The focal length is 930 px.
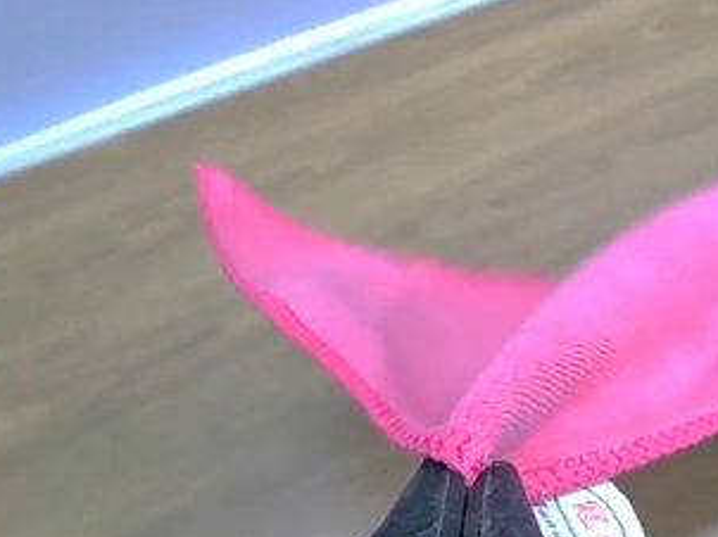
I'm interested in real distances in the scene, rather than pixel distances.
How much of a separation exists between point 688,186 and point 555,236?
0.094 meters

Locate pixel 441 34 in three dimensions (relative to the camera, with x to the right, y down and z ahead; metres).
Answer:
(0.057, -0.156, 0.642)

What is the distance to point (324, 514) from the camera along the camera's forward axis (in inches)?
20.10

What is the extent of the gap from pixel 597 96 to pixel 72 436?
38.4 centimetres

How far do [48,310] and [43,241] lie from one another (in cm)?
4.6

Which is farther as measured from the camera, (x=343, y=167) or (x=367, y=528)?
(x=343, y=167)

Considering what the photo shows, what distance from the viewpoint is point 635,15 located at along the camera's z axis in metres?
0.635

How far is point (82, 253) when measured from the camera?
1.954 feet

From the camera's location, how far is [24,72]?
0.590 metres

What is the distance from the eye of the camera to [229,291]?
0.575m

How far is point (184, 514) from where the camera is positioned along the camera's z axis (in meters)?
0.519

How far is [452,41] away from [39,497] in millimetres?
381

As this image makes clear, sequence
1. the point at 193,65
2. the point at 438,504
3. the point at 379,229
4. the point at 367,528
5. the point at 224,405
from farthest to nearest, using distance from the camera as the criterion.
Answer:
the point at 193,65
the point at 379,229
the point at 224,405
the point at 367,528
the point at 438,504

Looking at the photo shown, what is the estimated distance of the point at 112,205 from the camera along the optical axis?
23.93 inches

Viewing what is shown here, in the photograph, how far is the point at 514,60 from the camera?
2.059 ft

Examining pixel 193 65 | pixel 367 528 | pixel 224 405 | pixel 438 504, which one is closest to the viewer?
pixel 438 504

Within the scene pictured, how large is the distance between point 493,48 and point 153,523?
1.210ft

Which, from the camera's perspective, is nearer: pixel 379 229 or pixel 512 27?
pixel 379 229

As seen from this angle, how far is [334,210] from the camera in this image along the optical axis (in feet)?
1.941

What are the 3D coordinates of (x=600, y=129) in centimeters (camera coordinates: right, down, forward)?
(15.6, -9.0, 59.9)

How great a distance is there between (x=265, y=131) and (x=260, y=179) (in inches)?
1.38

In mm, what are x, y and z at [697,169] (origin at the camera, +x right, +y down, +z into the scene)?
(216, -64, 580)
